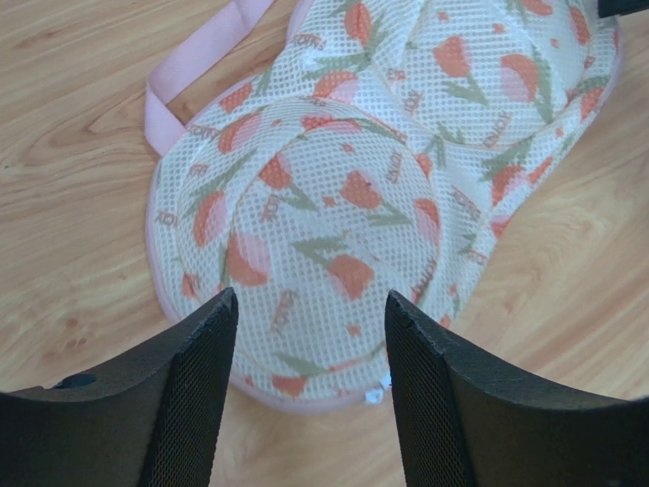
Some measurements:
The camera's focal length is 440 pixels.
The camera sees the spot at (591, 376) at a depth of 256 millimeters.
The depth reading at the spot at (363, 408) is 233 millimeters.
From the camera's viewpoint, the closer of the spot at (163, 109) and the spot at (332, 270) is the spot at (332, 270).
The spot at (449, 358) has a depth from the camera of 89 millimeters.
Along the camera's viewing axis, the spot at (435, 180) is 230 millimeters out.
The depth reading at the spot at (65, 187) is 239 millimeters.
